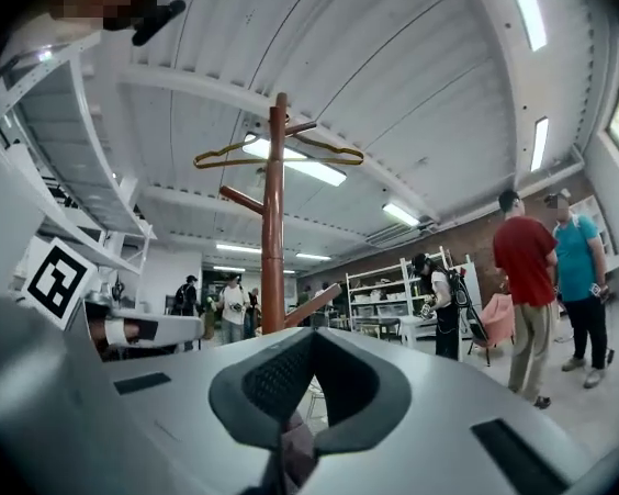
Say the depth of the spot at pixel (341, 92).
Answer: 118.2 centimeters
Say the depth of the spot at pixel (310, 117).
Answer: 145.3 centimeters
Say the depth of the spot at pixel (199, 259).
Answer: 443.7 centimeters
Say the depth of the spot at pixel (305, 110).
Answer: 137.1 centimeters
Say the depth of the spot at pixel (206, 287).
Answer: 457.1 centimeters
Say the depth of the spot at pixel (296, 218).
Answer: 346.8 centimeters
